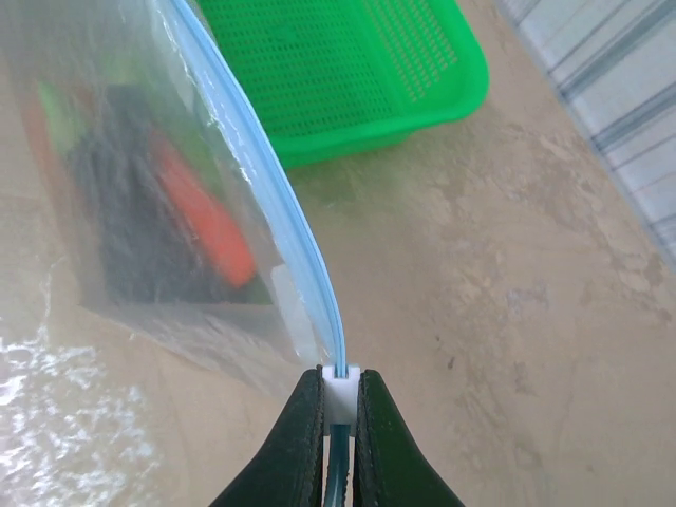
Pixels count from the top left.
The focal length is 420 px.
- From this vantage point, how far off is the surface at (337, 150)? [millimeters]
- 392 mm
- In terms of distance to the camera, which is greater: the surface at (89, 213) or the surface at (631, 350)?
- the surface at (631, 350)
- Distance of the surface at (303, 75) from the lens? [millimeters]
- 431 mm
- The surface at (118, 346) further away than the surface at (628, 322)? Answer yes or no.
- no
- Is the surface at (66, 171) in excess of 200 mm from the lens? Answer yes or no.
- yes
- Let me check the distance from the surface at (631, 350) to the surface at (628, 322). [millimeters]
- 30 mm
